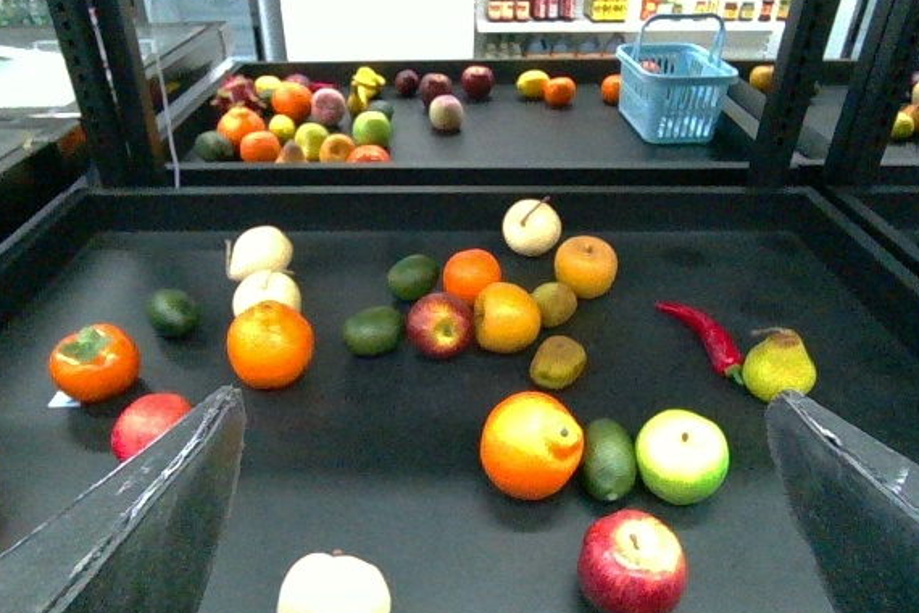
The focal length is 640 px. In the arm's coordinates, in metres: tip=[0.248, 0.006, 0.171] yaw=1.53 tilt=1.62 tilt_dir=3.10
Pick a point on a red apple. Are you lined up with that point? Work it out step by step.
Red apple: at (631, 567)
Where the gripper would land if lowered vertically: below the image
Error right in the image ~ 0.115 m
Error up in the image ~ 0.239 m
Image right, in the arm's axes = (cos(yaw), sin(yaw)) = (cos(1.53), sin(1.53)) = (0.041, 0.999)
Image up, in the arm's axes = (-sin(yaw), cos(yaw)) = (-0.999, 0.041)
Move = error right * image right + error up * image up = 0.115 * (0.041, 0.999) + 0.239 * (-0.999, 0.041) = (-0.234, 0.125) m
New position = tip + move = (0.248, 0.006) + (-0.234, 0.125) = (0.014, 0.131) m
Distance to move = sqrt((-0.234)**2 + 0.125**2) = 0.265 m
Lined up (within 0.02 m)? 0.265 >= 0.02, so no
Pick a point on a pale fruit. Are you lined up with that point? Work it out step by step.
Pale fruit: at (334, 597)
Where the gripper would land if lowered vertically: below the image
Error right in the image ~ -0.100 m
Error up in the image ~ 0.217 m
Image right, in the arm's axes = (cos(yaw), sin(yaw)) = (cos(1.53), sin(1.53)) = (0.041, 0.999)
Image up, in the arm's axes = (-sin(yaw), cos(yaw)) = (-0.999, 0.041)
Move = error right * image right + error up * image up = -0.100 * (0.041, 0.999) + 0.217 * (-0.999, 0.041) = (-0.221, -0.091) m
New position = tip + move = (0.248, 0.006) + (-0.221, -0.091) = (0.027, -0.085) m
Distance to move = sqrt((-0.221)**2 + (-0.091)**2) = 0.239 m
Lined up (within 0.02 m)? 0.239 >= 0.02, so no
